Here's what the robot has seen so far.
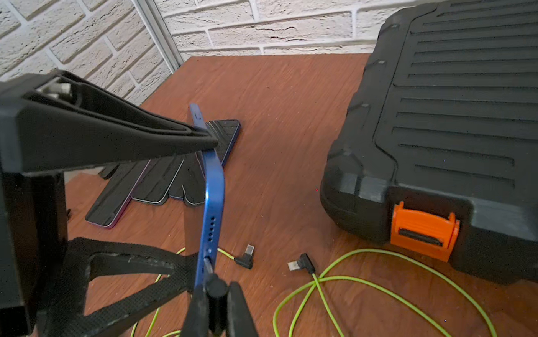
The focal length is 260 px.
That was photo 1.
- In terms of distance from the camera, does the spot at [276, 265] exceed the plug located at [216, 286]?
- Yes.
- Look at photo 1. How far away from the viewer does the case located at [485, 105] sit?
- 21.8 centimetres.
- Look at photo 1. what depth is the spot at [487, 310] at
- 21.2 centimetres.
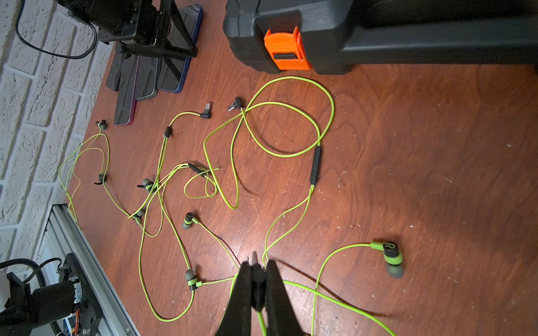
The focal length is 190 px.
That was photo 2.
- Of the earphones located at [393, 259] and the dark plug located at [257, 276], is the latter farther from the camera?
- No.
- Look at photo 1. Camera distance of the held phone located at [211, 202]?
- 10.6 centimetres.
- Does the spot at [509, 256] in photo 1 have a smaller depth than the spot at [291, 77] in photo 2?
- Yes.
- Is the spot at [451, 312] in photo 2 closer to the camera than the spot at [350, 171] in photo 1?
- Yes.
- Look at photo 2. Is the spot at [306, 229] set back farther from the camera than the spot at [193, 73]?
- No.
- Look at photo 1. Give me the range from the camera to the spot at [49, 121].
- 6.9 centimetres.
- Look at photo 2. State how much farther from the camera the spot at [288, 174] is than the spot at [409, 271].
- 6.0 centimetres.
